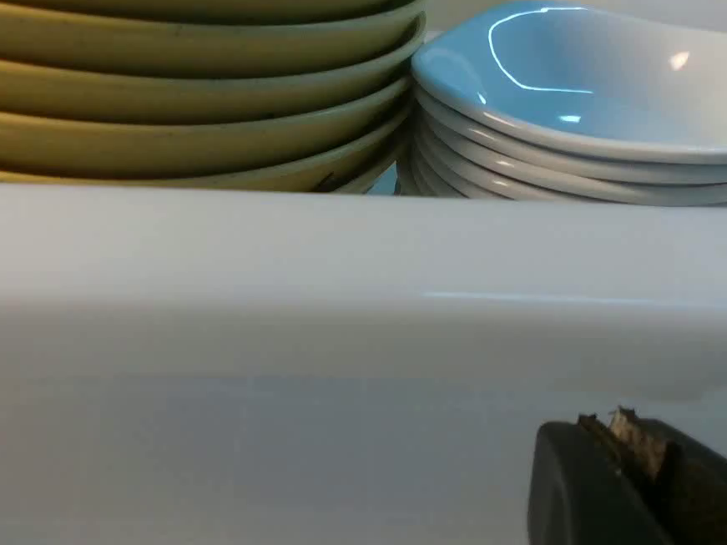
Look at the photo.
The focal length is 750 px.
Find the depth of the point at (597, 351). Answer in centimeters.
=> 12.8
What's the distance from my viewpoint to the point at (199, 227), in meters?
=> 0.126
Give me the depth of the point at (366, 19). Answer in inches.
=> 8.5
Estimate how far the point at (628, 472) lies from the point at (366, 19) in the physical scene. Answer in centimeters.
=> 15.5
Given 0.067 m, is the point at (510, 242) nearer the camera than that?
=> no
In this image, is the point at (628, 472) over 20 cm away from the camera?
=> no
